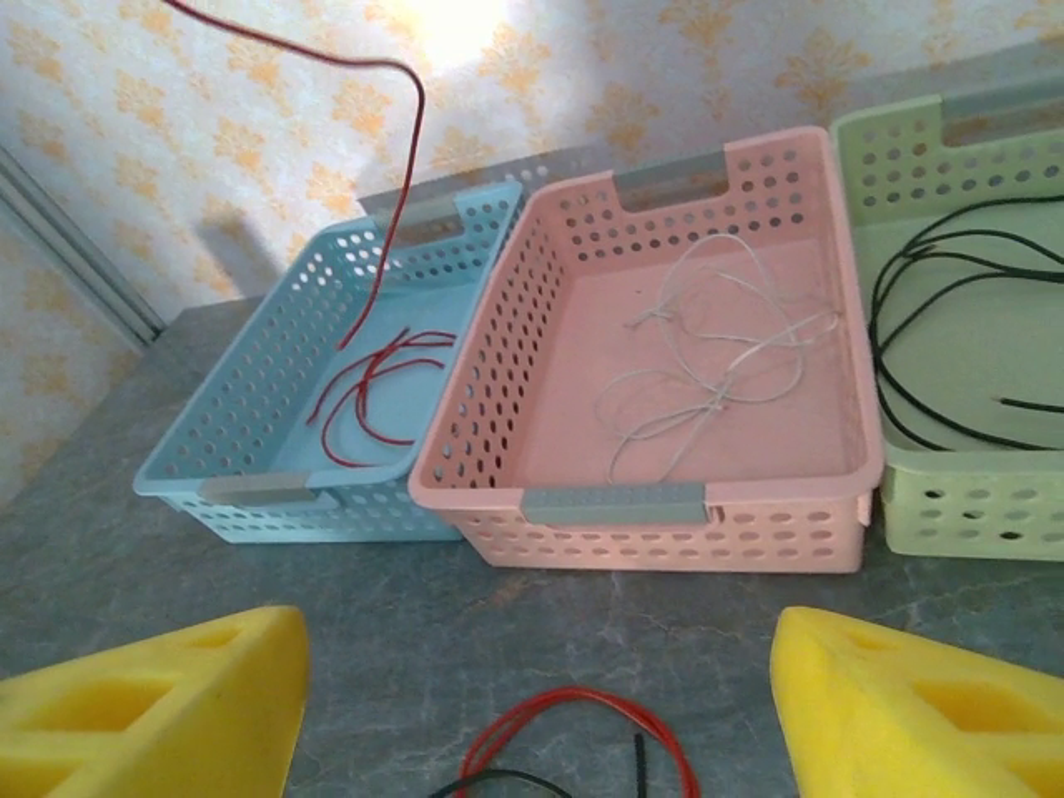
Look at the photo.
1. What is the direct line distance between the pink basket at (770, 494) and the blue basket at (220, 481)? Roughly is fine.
30 cm
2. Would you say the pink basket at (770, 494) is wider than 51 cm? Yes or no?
no
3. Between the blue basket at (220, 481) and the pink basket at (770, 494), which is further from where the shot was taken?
the blue basket
